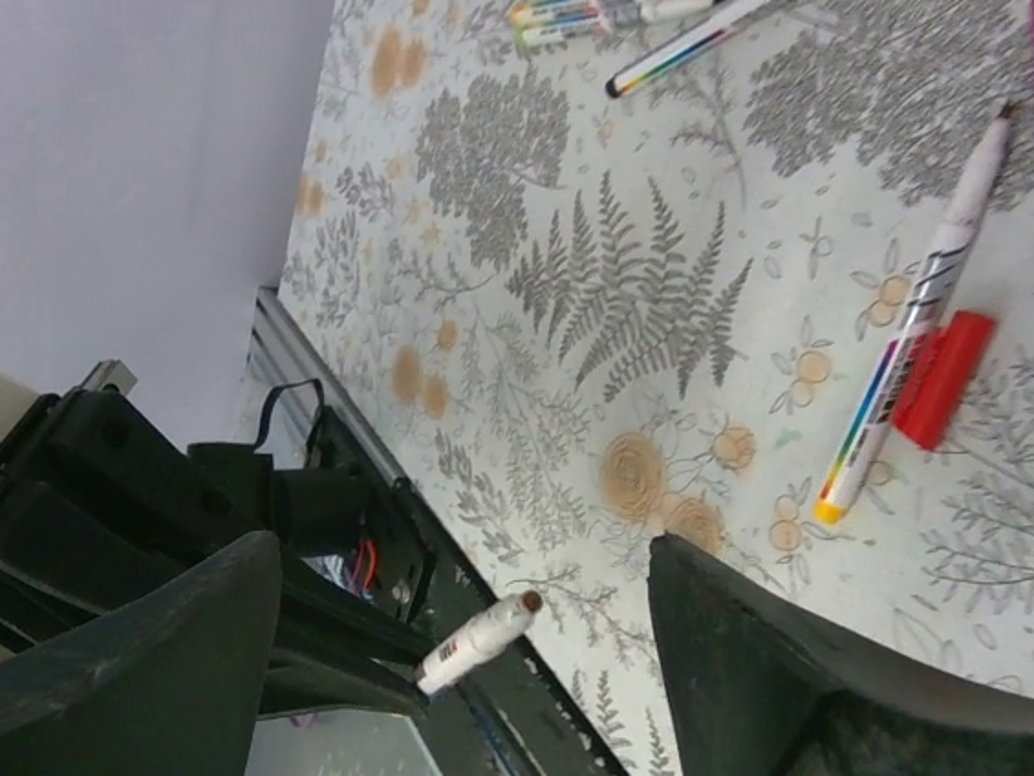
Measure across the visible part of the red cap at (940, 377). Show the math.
Physical size ≈ 4.0 cm
Endpoints: (911, 438), (972, 311)
Size in pixels = √((972 - 911)² + (438 - 311)²) = 141 px
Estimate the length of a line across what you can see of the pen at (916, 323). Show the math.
Physical size ≈ 13.5 cm
Endpoints: (827, 523), (1013, 107)
Size in pixels = √((1013 - 827)² + (523 - 107)²) = 456 px
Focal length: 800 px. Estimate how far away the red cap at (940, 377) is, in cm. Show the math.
Depth = focal length · physical size / size in pixels = 800 · 4.0 / 141 = 22.7 cm
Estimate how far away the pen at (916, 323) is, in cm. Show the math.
Depth = focal length · physical size / size in pixels = 800 · 13.5 / 456 = 23.7 cm
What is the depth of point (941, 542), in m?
0.242
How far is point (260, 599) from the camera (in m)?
0.129
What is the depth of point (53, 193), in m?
0.641
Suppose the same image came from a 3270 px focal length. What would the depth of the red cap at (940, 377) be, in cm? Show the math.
Depth = focal length · physical size / size in pixels = 3270 · 4.0 / 141 = 92.8 cm
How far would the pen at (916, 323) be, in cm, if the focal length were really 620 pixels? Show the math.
Depth = focal length · physical size / size in pixels = 620 · 13.5 / 456 = 18.4 cm
